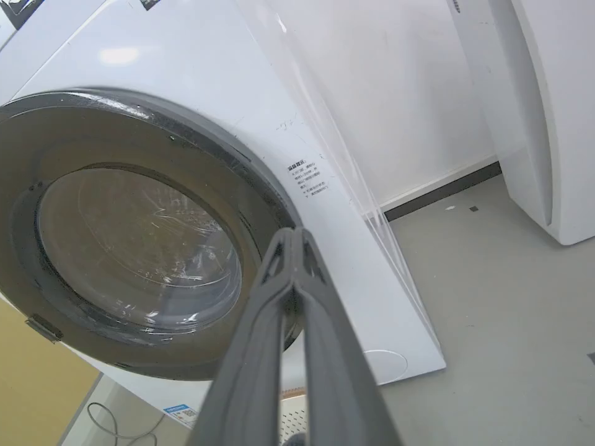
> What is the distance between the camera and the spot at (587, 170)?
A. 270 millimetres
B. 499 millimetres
B.
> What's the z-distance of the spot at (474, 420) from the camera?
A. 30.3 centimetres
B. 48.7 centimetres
B.
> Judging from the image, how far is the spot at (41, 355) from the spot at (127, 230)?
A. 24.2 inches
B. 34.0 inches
B.
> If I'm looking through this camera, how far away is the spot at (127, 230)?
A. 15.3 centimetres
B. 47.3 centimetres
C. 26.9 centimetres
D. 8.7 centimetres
B.
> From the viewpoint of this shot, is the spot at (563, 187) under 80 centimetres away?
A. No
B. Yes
B.
